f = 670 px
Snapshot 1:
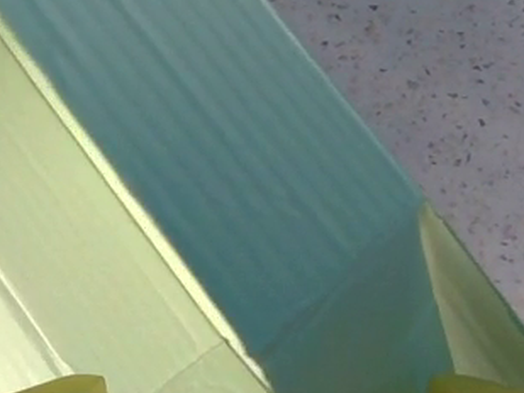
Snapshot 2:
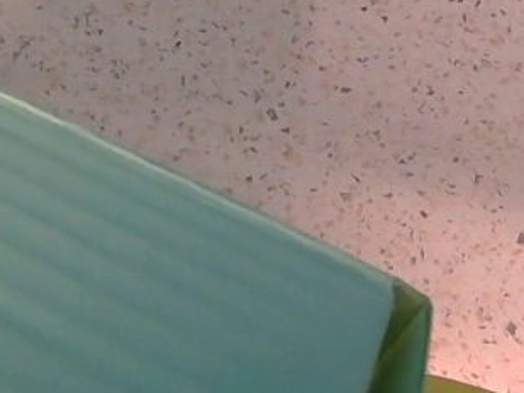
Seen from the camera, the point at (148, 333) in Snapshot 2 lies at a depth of 7.3 cm.
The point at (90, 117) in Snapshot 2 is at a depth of 24.6 cm.
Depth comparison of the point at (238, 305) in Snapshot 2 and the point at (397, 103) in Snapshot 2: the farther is the point at (397, 103) in Snapshot 2.
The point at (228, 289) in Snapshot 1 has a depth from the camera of 7.9 cm.
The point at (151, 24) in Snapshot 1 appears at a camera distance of 8.7 cm.
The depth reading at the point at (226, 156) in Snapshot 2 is 24.2 cm.
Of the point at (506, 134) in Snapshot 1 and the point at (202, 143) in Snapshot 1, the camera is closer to the point at (202, 143) in Snapshot 1.
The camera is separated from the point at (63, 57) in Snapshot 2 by 24.9 cm.
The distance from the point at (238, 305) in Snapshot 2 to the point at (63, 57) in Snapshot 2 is 19.8 cm.
